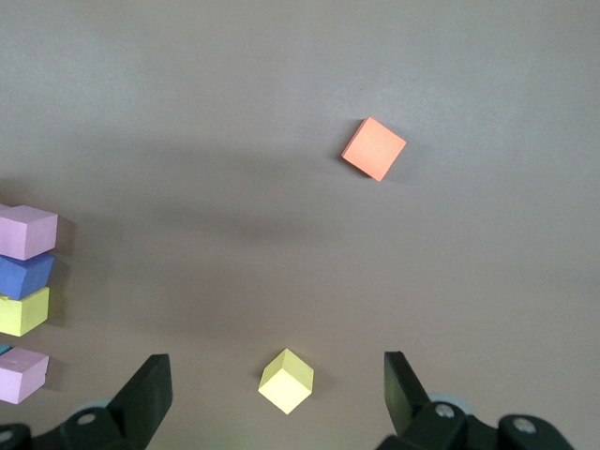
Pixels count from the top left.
Horizontal and vertical move so the jaws point at the orange block?
Answer: 0.107 m right / 0.126 m up
Looking through the gripper camera, what's the vertical distance between the gripper's aim line and the yellow cube near 286,382?
Answer: 0.229 m down
How far must I push the gripper forward so the fingertips line up with the orange block?
Answer: 0.324 m
how much further forward from the fingertips to the yellow cube near 286,382
Answer: 0.378 m
